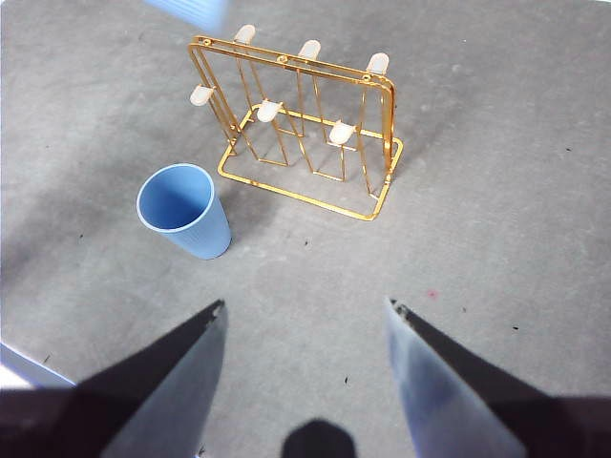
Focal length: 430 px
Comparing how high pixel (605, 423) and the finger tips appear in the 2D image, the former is lower.
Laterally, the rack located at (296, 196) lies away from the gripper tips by 2.2 centimetres to the left.
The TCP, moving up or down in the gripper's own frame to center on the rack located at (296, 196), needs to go 9.2 centimetres down.
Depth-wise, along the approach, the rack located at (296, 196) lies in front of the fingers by 43.0 centimetres.
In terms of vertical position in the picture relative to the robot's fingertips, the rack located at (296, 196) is further up.
